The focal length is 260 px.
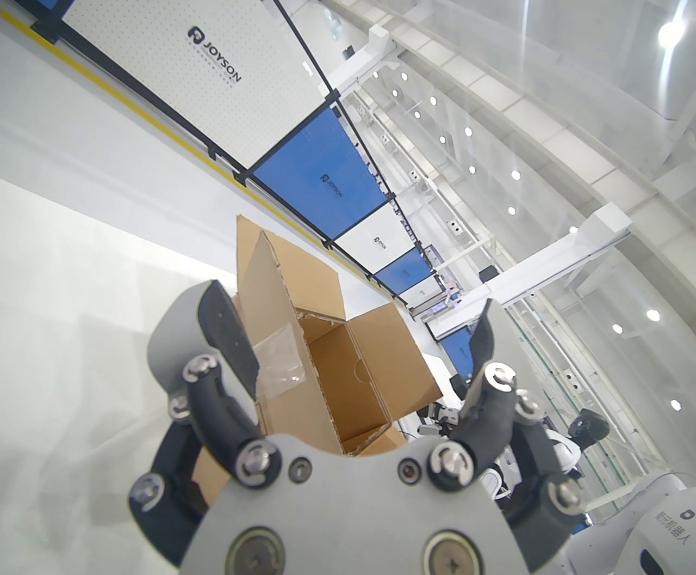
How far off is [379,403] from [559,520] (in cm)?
51.1

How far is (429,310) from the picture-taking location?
21.124 ft

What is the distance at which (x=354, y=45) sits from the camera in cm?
671.3

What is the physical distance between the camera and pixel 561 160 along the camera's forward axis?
4429mm

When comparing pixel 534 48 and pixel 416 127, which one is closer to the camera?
pixel 534 48

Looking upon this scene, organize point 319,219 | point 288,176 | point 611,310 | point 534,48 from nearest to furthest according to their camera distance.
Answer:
point 288,176 < point 319,219 < point 534,48 < point 611,310

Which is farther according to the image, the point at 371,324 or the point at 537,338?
the point at 537,338

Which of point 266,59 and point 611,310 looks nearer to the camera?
point 266,59

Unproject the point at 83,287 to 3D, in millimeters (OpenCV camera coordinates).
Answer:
(-353, -1, 317)

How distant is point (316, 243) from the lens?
3324 millimetres

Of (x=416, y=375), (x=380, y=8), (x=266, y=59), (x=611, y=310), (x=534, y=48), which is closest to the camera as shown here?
(x=416, y=375)

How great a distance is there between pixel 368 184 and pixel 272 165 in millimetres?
1131

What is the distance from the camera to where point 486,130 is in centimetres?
577.4

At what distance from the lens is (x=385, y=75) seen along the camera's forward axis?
287.54 inches

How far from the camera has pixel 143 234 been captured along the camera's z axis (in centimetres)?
123.2

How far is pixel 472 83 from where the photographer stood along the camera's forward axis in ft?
17.779

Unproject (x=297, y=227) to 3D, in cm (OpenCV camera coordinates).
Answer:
(-66.5, -70.6, 301.7)

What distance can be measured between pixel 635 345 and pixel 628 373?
28.34 inches

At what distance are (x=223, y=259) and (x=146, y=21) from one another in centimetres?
151.2

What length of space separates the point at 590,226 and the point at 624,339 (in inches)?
121.20

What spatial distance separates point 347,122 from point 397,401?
259.0 cm

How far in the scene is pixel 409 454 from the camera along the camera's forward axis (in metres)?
0.063

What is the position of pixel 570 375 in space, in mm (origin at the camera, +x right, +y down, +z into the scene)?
(5259, 2146, 6088)
